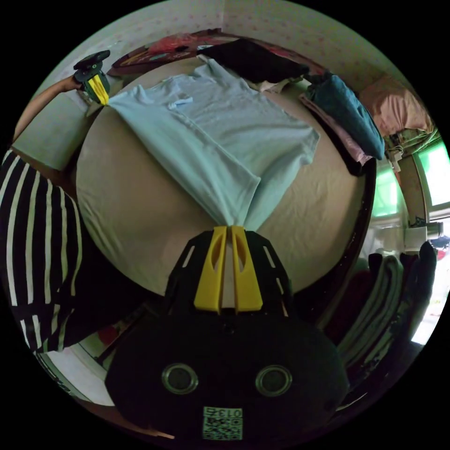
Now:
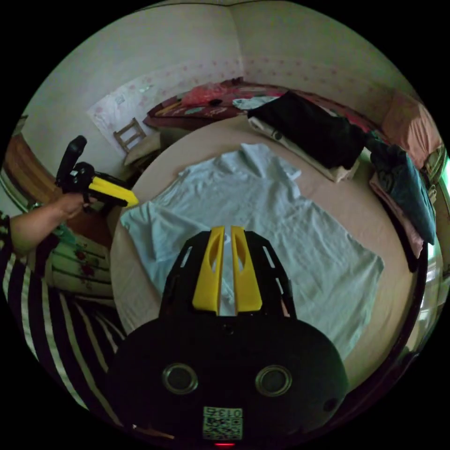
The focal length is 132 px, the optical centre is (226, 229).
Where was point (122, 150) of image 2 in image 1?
[84, 104]
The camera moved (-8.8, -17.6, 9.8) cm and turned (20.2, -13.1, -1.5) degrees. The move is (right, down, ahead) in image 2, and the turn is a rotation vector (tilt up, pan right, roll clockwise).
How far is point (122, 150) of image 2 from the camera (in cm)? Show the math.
In image 1: (84, 104)
Lens distortion: too large to triangulate
Depth by eye ≈ 109.6 cm
